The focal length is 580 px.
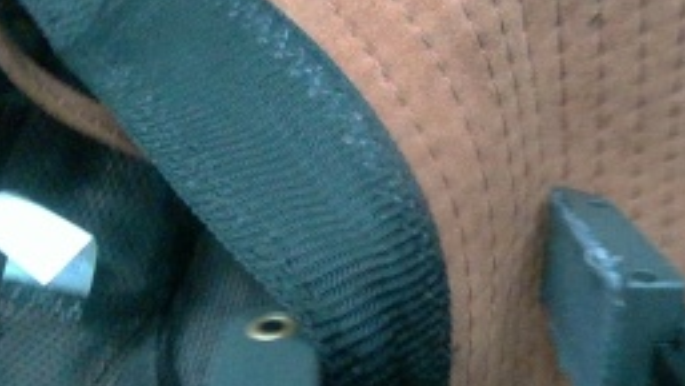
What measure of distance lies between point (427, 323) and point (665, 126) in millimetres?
60

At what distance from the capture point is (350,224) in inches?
3.00

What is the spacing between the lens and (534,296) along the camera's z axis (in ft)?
0.35

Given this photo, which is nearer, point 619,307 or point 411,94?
point 619,307

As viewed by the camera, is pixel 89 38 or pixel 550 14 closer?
pixel 550 14

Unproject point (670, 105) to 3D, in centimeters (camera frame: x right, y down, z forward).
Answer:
(5.9, -1.6, 9.8)

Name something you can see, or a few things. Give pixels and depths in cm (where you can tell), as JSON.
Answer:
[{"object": "white tag", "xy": [27, 240]}, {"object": "brown hat", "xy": [595, 65], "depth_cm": 9.3}]

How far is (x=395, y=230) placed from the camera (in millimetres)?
76

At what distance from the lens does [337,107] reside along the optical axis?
0.08 meters

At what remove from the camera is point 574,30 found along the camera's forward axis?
0.09 metres

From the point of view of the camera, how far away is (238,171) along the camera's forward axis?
81mm

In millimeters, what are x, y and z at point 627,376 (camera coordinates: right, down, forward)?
(38, 24, 72)

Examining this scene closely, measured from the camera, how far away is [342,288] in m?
0.07

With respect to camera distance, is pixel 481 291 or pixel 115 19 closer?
pixel 481 291

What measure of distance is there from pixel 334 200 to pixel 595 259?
0.04 metres

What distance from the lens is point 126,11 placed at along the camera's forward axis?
117 mm

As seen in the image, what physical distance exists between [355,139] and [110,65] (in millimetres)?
61

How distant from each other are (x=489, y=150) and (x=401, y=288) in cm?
3.0
